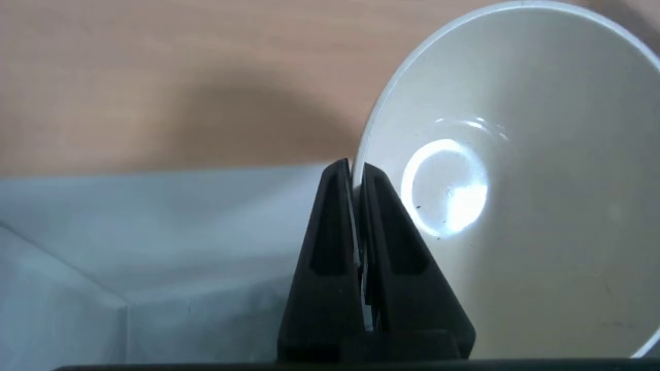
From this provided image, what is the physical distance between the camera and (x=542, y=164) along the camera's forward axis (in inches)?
6.69

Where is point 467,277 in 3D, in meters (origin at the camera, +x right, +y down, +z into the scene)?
(0.071, 0.045, 0.172)

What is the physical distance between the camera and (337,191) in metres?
0.102

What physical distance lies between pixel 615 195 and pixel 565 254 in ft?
0.114

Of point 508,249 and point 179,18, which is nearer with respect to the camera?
point 508,249

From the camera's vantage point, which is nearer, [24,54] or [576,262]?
[576,262]

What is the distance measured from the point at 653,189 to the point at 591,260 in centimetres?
4.0

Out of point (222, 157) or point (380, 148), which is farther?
point (222, 157)

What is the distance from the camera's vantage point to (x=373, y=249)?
0.285 feet

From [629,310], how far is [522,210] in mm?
59

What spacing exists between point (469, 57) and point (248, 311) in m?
0.824

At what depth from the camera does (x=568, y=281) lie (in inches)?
6.20

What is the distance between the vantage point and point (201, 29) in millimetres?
261

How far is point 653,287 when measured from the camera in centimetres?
13.8

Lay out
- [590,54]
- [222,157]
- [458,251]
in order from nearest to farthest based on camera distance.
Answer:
[590,54] → [458,251] → [222,157]

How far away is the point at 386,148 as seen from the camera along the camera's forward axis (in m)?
0.150

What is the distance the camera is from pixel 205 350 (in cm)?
77.1

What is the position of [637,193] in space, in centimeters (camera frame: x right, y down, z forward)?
(13.8, 0.2, 14.9)

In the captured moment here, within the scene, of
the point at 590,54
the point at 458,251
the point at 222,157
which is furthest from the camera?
the point at 222,157

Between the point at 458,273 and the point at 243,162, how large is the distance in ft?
0.523

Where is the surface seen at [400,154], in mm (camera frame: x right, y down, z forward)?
(34, -17, 161)

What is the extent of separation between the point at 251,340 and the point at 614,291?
80.0cm

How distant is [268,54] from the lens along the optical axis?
273mm
